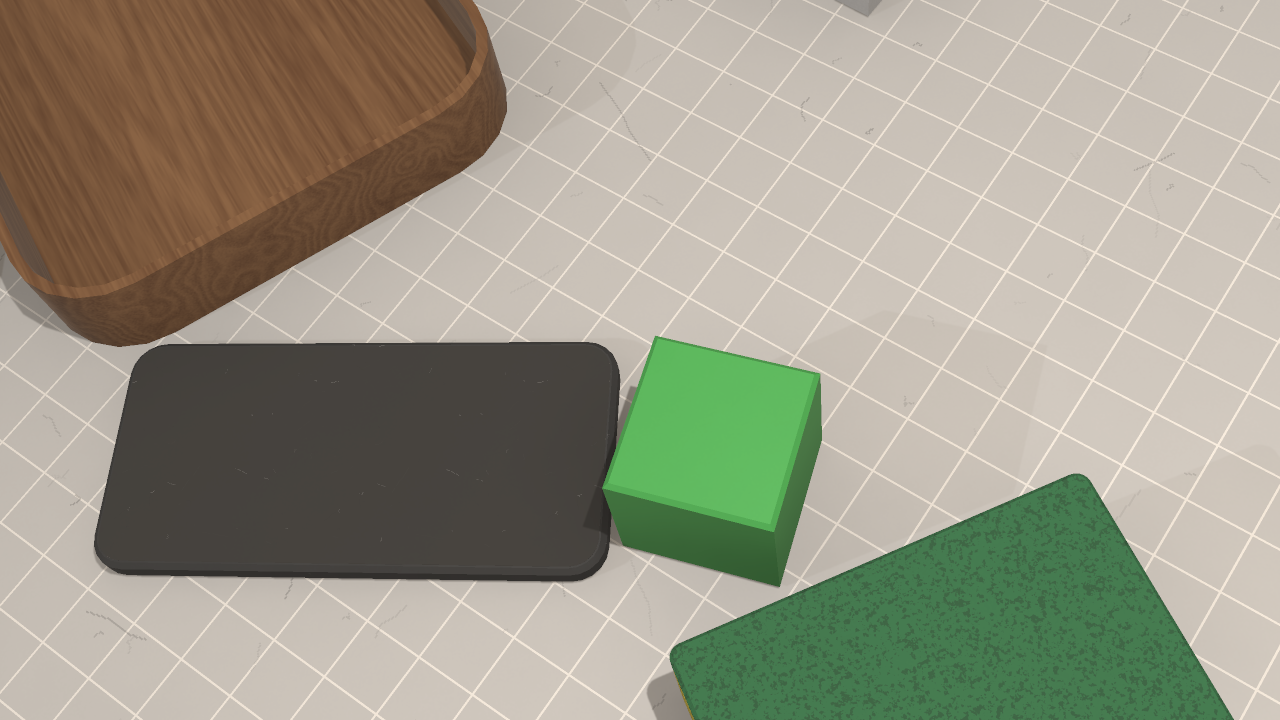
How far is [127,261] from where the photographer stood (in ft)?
1.57

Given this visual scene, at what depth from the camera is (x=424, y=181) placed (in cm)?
47.6

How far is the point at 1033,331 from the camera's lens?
0.43 m

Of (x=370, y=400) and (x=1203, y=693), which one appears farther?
(x=370, y=400)

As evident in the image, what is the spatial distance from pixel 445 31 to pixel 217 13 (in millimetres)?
81

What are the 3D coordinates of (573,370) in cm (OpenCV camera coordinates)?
(-1.9, 0.3, 43.7)

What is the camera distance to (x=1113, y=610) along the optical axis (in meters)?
0.36

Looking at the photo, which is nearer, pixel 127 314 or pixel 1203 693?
pixel 1203 693

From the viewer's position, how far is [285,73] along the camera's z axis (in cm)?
50.5

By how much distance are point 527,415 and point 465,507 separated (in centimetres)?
3.2

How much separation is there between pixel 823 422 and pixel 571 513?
7.5 centimetres

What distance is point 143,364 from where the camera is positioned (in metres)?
0.46

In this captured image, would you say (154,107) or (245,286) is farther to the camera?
(154,107)

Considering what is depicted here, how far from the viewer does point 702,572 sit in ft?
1.36

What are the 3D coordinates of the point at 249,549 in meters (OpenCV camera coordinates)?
(-0.108, 0.052, 0.424)

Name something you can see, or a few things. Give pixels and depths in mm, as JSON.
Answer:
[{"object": "phone", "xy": [364, 461], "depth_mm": 432}]

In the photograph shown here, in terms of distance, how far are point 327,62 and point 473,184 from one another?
0.233 ft

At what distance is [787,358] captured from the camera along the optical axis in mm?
440
